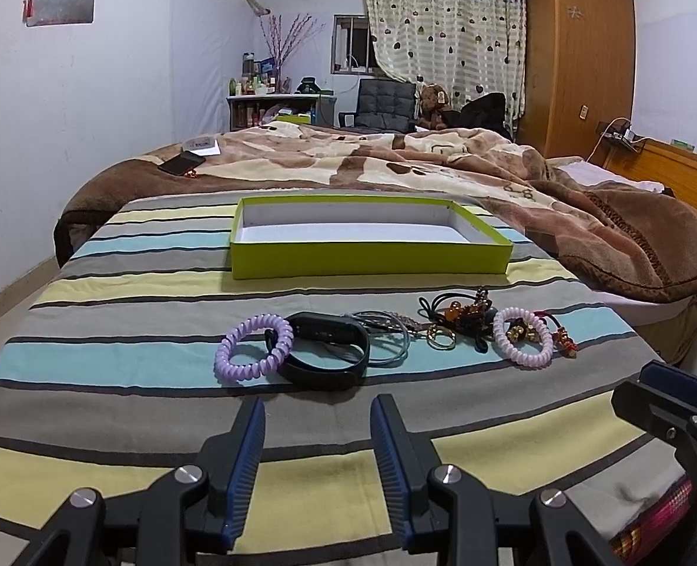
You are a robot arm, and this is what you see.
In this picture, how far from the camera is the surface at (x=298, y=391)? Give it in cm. Approx. 19.8cm
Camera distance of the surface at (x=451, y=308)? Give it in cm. Approx. 27.1cm
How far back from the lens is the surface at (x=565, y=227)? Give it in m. Approx. 0.779m
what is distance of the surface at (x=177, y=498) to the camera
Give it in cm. Approx. 6.0cm
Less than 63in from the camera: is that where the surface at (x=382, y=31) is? No
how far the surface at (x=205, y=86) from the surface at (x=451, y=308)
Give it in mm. Approx. 2538mm
